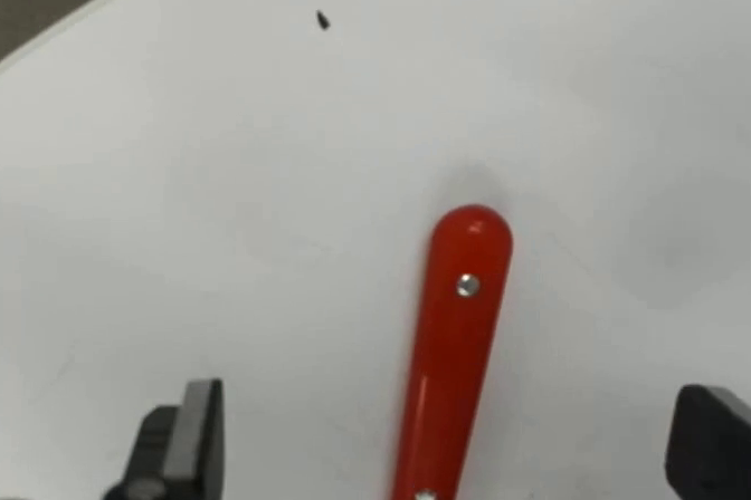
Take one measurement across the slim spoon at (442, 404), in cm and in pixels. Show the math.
Physical size ~ 1.6 cm
Endpoints: (405, 398), (476, 411)
Apparent size = sqrt((476 - 405)**2 + (411 - 398)**2) = 72 px
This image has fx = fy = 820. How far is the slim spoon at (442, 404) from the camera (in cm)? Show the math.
Depth = focal length * physical size / apparent size = 820 * 1.6 / 72 = 18.2 cm
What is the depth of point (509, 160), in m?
0.181
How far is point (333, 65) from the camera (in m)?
0.182
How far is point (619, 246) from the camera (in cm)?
18.2
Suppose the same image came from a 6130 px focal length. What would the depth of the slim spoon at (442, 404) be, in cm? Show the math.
Depth = focal length * physical size / apparent size = 6130 * 1.6 / 72 = 136.2 cm
